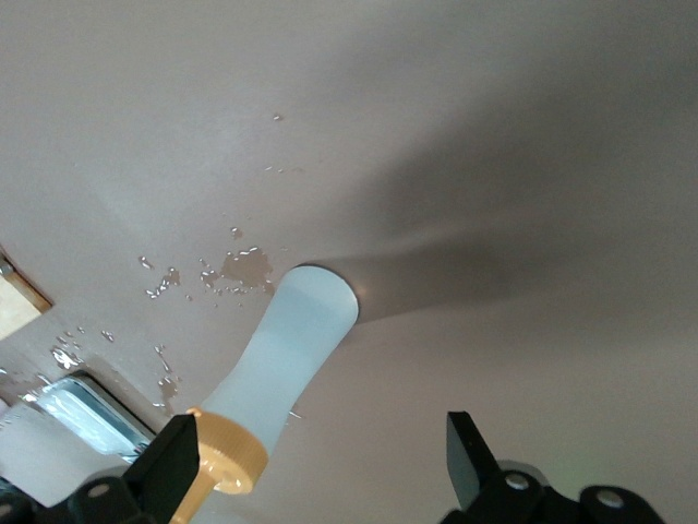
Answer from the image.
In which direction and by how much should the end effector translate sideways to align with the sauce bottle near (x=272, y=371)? My estimate is 3.8cm left.
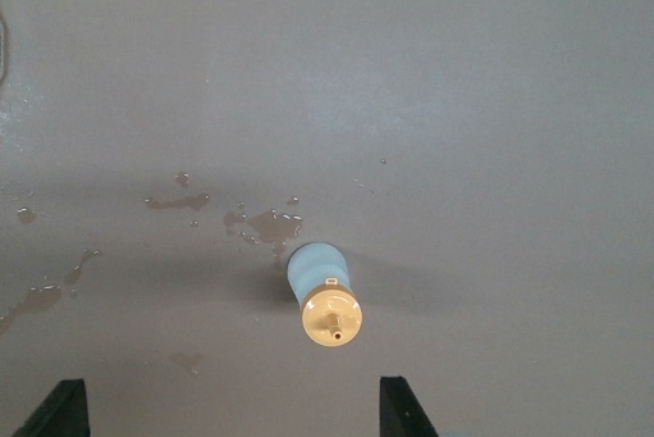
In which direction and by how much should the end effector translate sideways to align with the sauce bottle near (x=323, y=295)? My estimate is 6.2cm right.
